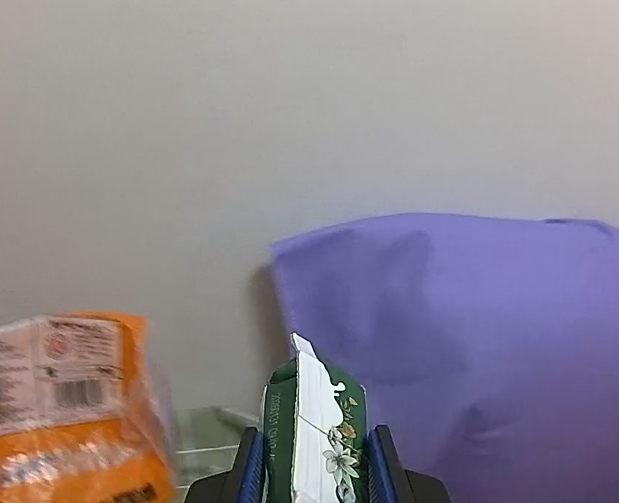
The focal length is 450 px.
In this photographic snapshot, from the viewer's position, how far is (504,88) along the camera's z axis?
408 mm

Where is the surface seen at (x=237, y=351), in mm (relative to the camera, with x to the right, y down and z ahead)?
(-75, 102, 456)

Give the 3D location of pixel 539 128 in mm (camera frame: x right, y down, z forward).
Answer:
(238, -138, 423)

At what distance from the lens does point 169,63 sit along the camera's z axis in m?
0.37

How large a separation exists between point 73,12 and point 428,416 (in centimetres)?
48.8

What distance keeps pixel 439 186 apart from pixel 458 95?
0.09 meters

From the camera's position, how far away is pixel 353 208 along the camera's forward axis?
1.403 ft

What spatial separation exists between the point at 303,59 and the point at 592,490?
51.7 cm

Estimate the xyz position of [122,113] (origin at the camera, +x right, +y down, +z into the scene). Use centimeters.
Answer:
(-16.9, -13.2, 37.8)

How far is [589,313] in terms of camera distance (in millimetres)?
364

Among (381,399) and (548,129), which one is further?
(548,129)

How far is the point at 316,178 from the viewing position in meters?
0.42

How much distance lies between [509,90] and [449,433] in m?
0.34

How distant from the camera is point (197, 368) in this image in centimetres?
45.7

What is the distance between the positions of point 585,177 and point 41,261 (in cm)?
59.1

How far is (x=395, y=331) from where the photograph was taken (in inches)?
15.11

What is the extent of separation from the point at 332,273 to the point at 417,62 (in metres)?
0.22

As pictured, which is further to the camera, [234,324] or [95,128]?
[234,324]

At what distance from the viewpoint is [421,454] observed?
1.124 ft

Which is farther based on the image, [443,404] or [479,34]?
[479,34]

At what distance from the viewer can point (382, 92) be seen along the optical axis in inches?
15.73
